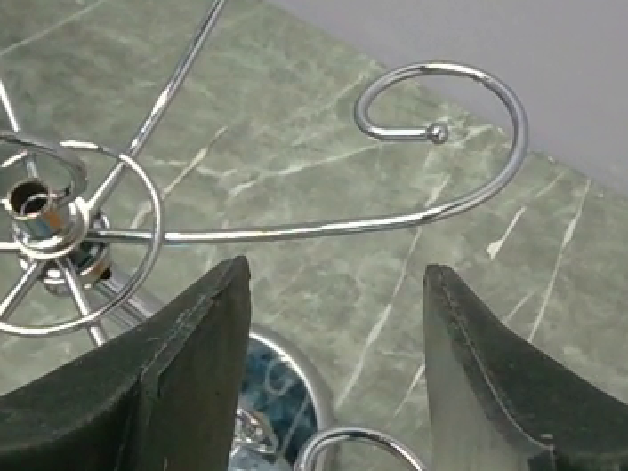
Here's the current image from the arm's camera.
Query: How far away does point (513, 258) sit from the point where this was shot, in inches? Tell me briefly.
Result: The camera is separated from point (513, 258) by 21.4 in.
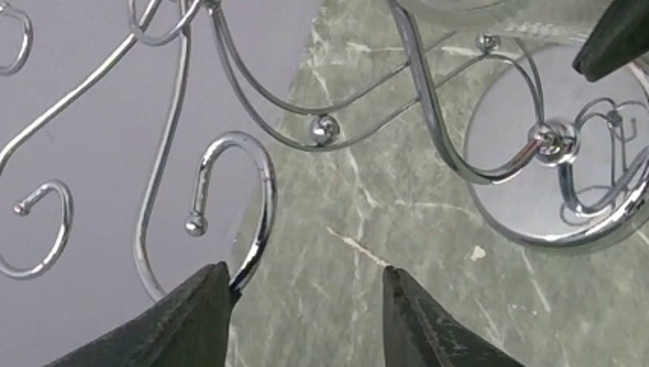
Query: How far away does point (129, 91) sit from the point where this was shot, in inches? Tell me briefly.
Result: The camera is separated from point (129, 91) by 22.6 in.
